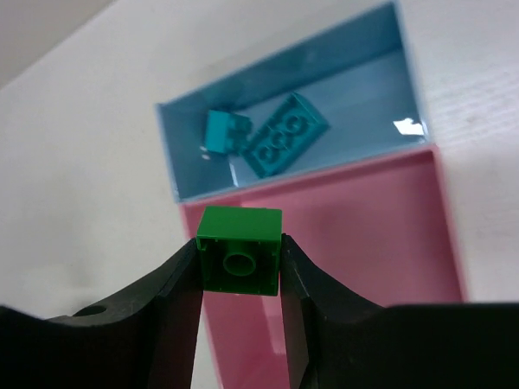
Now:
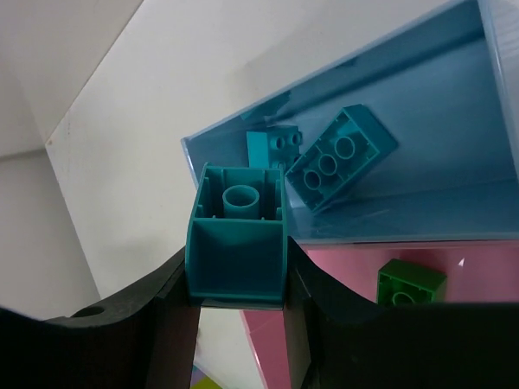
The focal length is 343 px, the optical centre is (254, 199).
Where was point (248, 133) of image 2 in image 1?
[211, 111]
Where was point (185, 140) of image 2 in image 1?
[159, 105]
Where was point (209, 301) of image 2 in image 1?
moved
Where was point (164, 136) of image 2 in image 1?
[108, 131]
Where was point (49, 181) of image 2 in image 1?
out of view
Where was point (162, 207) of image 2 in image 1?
[90, 206]
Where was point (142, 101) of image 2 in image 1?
[87, 98]
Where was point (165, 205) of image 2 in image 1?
[95, 203]
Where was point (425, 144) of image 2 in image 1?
[348, 126]
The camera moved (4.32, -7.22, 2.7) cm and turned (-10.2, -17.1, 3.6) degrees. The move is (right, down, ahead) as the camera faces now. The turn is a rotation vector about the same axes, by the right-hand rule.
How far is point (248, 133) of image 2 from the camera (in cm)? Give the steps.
Match in image 1: (211, 111)
Lens distortion: small
Without the rotation = (211, 111) rotated by (10.2, 17.1, -3.6) degrees = (307, 41)
Parallax in y = 41 - 133 = -92 px
Pixels from centre = 41 - 199 = -158 px
Depth = (focal length · move down - pixels from centre · move ahead) / parallax = (343 · (-7.22) - (-158) · 2.7) / (-92) = (-2476.46 - (-426.6)) / (-92) = -2049.86 / (-92) = 22.3 cm
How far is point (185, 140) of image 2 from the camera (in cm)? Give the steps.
Match in image 1: (159, 105)
Lens distortion: small
Without the rotation = (159, 105) rotated by (10.2, 17.1, -3.6) degrees = (253, 44)
Parallax in y = 44 - 140 = -96 px
Pixels from centre = 44 - 199 = -155 px
Depth = (focal length · move down - pixels from centre · move ahead) / parallax = (343 · (-7.22) - (-155) · 2.7) / (-96) = (-2476.46 - (-418.5)) / (-96) = -2057.96 / (-96) = 21.4 cm
